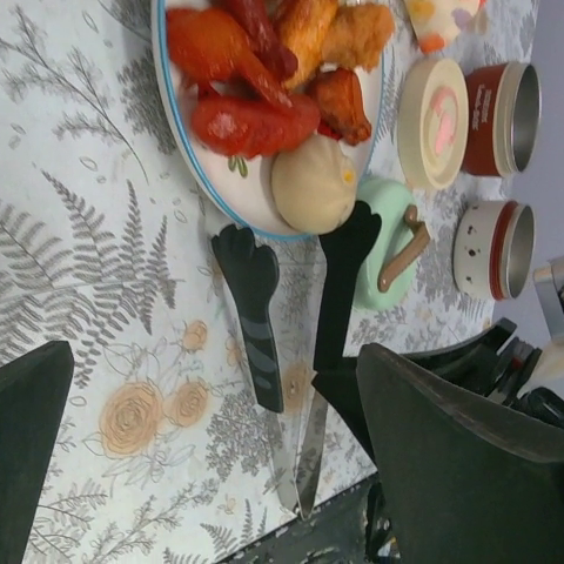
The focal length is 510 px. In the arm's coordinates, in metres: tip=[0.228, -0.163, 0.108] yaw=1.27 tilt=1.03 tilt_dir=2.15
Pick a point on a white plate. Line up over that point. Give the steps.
White plate: pixel (239, 190)
Where the gripper would land: (44, 306)
Error right in the picture ≈ 0.112 m
Error up in the picture ≈ 0.053 m
Picture right, in the arm's axes = (cos(yaw), sin(yaw)) = (cos(1.27), sin(1.27)) = (0.296, 0.955)
Picture up, in the arm's axes = (-sin(yaw), cos(yaw)) = (-0.955, 0.296)
Move = error right * picture right + error up * picture up = 0.112 * (0.296, 0.955) + 0.053 * (-0.955, 0.296) = (-0.017, 0.123) m
Target = tip + move = (0.228, -0.163) + (-0.017, 0.123) = (0.211, -0.040) m
Length of the move = sqrt((-0.017)^2 + 0.123^2) = 0.124 m
Lined up before the move (within 0.02 m)? 0.124 >= 0.02, so no
